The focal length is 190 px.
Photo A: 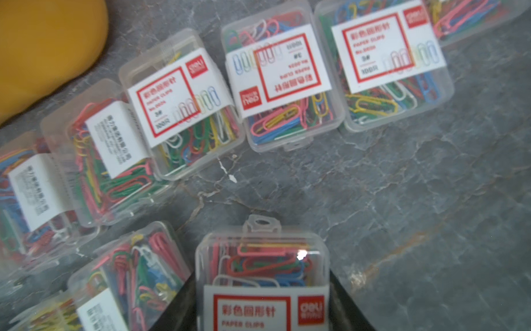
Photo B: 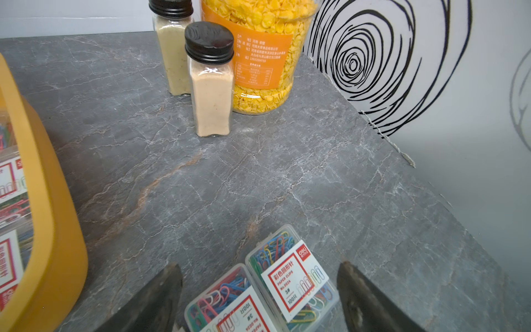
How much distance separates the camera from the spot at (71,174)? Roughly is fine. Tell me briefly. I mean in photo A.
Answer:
Looks like 106 millimetres.
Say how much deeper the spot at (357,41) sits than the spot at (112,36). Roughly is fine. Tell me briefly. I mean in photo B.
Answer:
50 millimetres farther.
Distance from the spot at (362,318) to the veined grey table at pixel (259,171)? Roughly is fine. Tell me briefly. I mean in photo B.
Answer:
Best guess: 163 millimetres.
